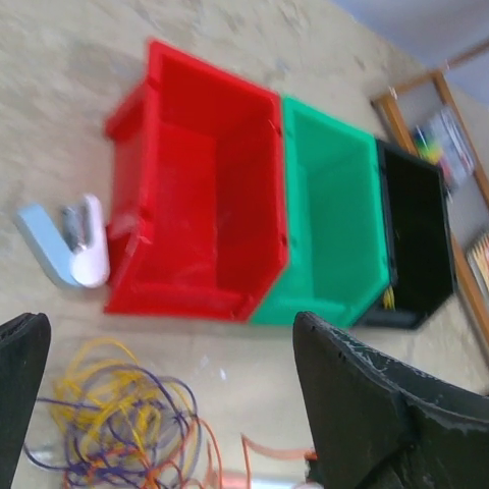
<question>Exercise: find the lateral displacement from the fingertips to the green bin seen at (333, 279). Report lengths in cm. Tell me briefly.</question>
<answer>Roughly 14.5 cm right for the green bin.</answer>
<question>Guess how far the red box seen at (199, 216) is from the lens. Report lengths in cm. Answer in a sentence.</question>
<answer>It's 38.0 cm away.</answer>
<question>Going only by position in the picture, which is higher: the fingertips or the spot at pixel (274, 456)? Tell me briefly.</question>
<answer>In the picture, the fingertips appear higher than the spot at pixel (274, 456).</answer>
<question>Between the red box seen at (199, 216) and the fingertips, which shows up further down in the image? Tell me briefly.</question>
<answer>In the image, the fingertips appear further down.</answer>
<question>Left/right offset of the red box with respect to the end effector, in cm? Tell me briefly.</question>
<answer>1.4 cm right.</answer>
